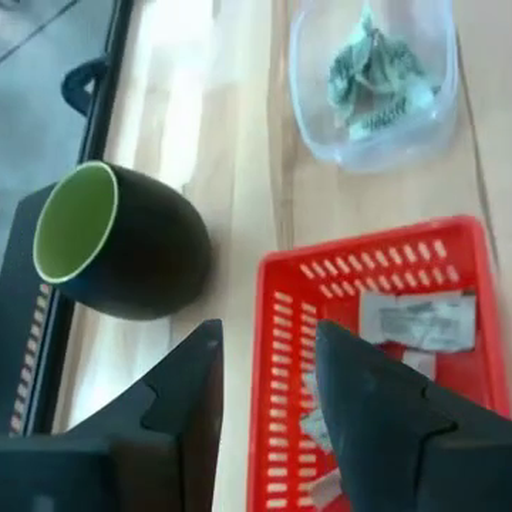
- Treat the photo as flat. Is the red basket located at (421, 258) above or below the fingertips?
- above
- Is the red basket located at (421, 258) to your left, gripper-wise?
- nope
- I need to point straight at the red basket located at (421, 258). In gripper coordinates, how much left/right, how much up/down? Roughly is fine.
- 8 cm to the right, 2 cm down
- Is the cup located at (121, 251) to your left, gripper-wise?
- yep
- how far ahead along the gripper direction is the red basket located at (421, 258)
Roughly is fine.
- 12 cm
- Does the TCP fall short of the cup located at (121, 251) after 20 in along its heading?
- nope
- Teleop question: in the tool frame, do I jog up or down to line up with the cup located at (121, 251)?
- down
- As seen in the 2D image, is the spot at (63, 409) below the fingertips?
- yep
